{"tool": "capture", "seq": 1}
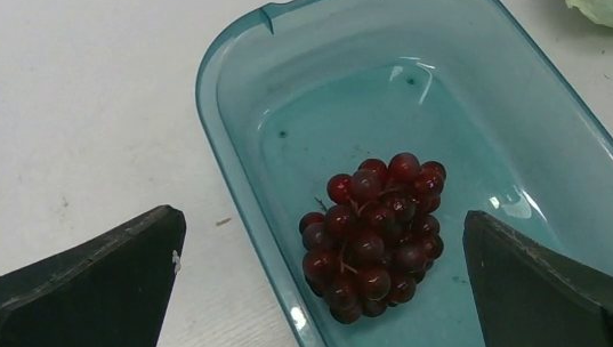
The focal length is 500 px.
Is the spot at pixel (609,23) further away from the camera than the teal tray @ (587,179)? yes
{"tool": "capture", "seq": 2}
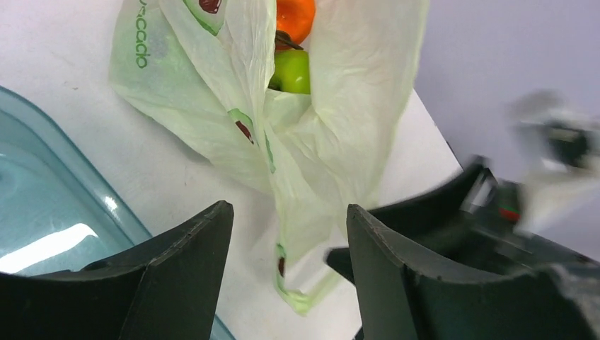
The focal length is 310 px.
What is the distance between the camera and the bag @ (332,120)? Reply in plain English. Looks like 28.4 cm.
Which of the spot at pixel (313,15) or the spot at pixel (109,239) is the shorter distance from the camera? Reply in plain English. The spot at pixel (109,239) is the nearer one.
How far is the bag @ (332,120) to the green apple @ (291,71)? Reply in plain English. I get 8.1 cm.
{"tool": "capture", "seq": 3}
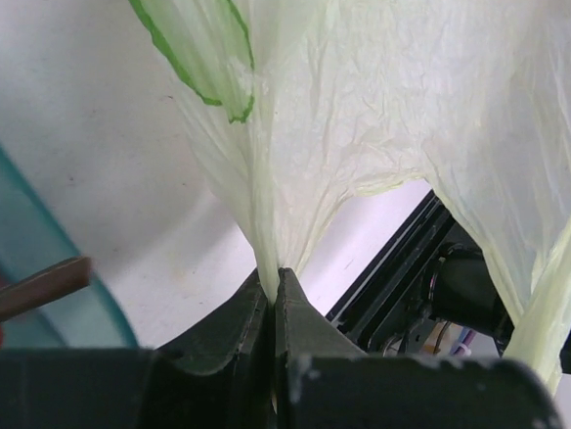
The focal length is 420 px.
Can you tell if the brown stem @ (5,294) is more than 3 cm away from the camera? yes
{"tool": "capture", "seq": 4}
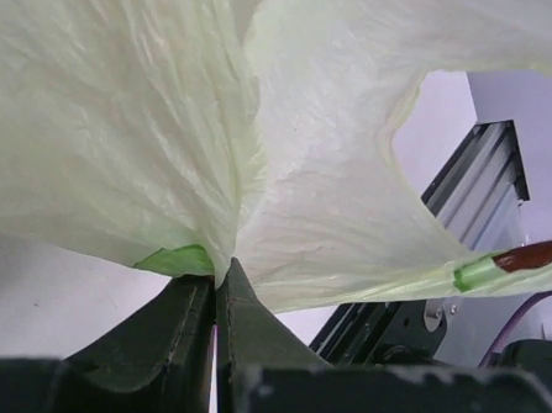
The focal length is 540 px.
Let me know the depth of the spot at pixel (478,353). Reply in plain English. Its depth is about 51.1 cm.
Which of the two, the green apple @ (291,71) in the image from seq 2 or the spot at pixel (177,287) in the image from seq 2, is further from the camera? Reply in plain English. Looks like the green apple @ (291,71) in the image from seq 2.
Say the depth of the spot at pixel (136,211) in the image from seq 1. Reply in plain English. Approximately 39.5 cm.
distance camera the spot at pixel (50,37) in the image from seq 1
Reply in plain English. The depth is 46.1 cm.
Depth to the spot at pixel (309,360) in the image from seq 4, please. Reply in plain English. 7.8 cm, roughly.
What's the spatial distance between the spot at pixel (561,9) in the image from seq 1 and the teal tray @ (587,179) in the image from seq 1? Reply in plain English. 22.8 cm or so.
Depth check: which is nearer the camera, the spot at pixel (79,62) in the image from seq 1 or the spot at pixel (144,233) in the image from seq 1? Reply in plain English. The spot at pixel (144,233) in the image from seq 1 is the nearer one.
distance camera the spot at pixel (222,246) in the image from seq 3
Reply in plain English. Roughly 21.6 cm.
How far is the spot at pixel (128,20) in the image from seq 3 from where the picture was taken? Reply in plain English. Somewhere near 16.8 cm.
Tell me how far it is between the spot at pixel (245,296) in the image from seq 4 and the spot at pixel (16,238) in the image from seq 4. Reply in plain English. Looks like 12.4 cm.
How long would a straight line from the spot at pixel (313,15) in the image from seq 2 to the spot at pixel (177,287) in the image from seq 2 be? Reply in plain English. Around 35.3 cm.
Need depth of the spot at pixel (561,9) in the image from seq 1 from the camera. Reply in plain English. The camera is 48.4 cm from the spot at pixel (561,9) in the image from seq 1.
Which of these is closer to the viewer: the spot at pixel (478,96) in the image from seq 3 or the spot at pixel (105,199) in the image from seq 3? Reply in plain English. The spot at pixel (105,199) in the image from seq 3 is nearer.
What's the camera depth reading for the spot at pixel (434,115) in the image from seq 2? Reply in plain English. Looks like 58.3 cm.
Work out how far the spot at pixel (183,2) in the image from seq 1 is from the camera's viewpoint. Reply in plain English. The camera is 47.9 cm from the spot at pixel (183,2) in the image from seq 1.
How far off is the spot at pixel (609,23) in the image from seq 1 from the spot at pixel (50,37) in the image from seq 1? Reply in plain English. Somewhere around 51.1 cm.
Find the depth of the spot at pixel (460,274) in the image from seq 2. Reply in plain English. That's 6.4 cm.
